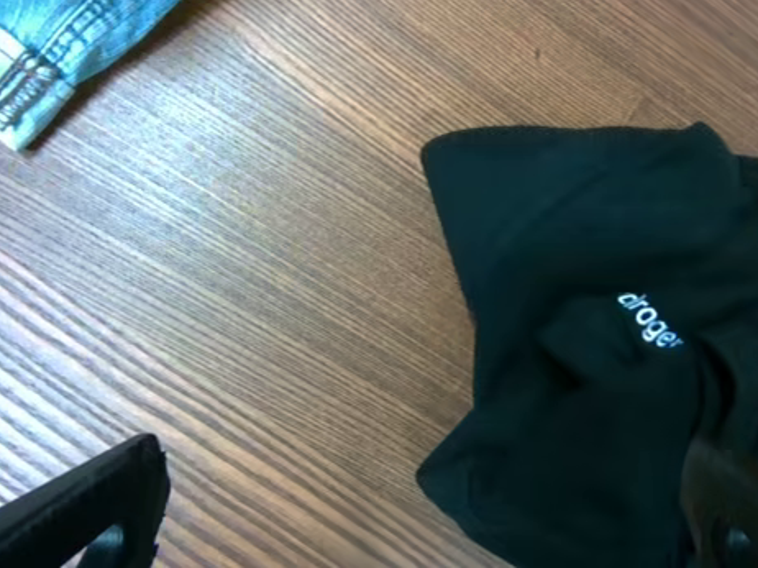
Should a rope on the blue garment @ (x=10, y=36) be pulled leftwards to centre it in the frame? no
If the arm reached for the image centre instead of the blue garment @ (x=10, y=36), which way would it be off from the blue garment @ (x=10, y=36), right or left? right
